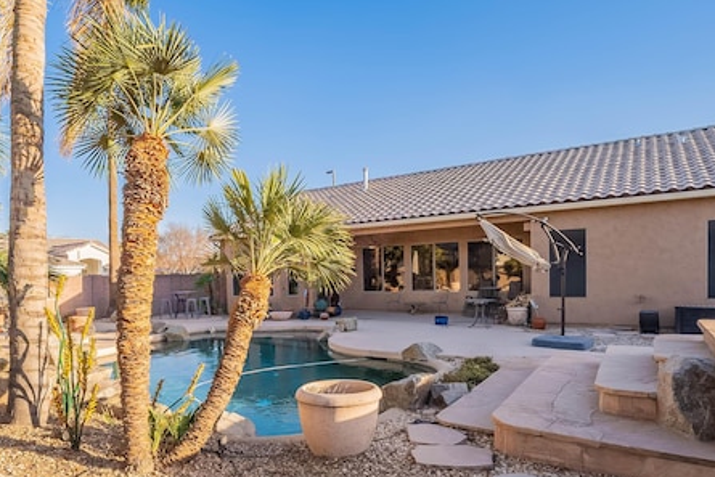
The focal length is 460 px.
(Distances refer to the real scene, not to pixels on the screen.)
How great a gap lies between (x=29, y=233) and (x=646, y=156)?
15982mm

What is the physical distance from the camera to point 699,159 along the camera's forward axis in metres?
13.2

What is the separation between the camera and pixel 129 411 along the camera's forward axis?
10.9ft

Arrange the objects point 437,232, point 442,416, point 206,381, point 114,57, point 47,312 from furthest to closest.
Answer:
point 437,232 → point 206,381 → point 442,416 → point 47,312 → point 114,57

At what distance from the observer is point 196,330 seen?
1353 cm

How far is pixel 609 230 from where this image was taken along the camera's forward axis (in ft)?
39.6

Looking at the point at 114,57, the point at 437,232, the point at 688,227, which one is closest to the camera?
the point at 114,57

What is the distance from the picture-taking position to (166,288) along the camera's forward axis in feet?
61.1

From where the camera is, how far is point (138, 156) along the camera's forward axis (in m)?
3.31

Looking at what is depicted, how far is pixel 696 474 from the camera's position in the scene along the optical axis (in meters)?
3.58

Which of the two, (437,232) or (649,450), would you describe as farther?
(437,232)

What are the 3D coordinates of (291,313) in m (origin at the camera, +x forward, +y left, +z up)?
(15.95, 2.42, -2.72)

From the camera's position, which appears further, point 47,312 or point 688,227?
point 688,227

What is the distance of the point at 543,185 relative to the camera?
14.4 metres

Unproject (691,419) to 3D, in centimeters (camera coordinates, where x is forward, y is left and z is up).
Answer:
(394, -266, -148)

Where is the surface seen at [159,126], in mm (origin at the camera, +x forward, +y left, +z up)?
(3573, 1606, 900)

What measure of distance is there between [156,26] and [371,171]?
17.3 meters

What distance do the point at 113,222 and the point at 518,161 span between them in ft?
50.5

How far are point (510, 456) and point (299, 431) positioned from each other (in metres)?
2.90

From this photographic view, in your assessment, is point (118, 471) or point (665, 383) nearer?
point (118, 471)

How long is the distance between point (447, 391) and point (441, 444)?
1555 mm

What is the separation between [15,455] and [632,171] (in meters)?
15.0

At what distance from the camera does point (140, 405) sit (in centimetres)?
334
